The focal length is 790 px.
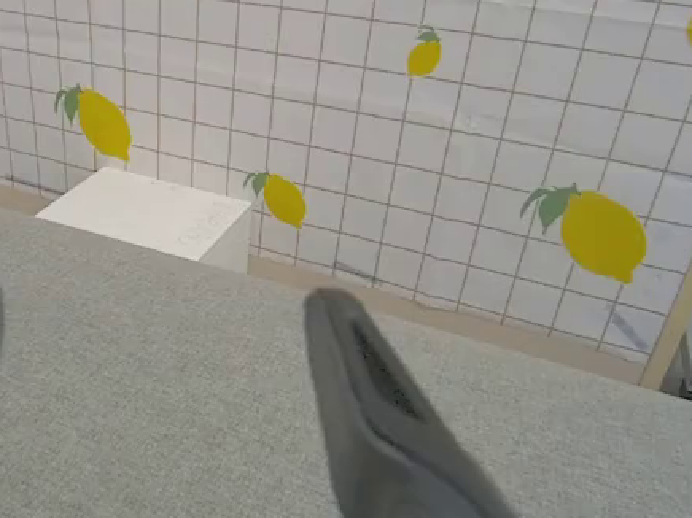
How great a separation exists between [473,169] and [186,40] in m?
0.35

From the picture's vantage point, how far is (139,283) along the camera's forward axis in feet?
1.37

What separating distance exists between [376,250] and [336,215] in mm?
62

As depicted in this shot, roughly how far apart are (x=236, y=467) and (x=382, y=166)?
643 millimetres

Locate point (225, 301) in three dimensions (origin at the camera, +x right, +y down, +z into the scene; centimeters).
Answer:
(-6.3, 2.3, 41.5)

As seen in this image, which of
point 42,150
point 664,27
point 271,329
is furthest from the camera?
point 42,150

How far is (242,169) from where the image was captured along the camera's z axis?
96.4 centimetres

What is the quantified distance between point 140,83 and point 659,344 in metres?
0.64

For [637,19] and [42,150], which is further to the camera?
[42,150]

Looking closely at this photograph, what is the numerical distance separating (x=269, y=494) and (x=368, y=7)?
0.64m

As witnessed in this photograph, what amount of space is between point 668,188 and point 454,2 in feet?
0.89

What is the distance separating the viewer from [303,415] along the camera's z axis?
341mm

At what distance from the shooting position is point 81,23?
0.92m

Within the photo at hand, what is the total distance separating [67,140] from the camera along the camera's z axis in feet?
3.33

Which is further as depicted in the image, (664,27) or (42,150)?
(42,150)

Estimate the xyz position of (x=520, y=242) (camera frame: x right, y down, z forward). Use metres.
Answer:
(0.180, -0.019, 0.917)

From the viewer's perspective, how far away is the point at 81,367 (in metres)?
0.34

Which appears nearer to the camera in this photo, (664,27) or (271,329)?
(271,329)

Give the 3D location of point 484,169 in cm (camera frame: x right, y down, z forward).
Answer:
(14.0, -9.5, 88.8)

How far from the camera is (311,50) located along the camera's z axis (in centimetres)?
87.1

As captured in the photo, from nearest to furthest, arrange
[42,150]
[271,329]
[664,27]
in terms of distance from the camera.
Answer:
[271,329] → [664,27] → [42,150]

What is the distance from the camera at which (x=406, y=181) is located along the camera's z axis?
919mm

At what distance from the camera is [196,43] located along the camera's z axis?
2.954 feet
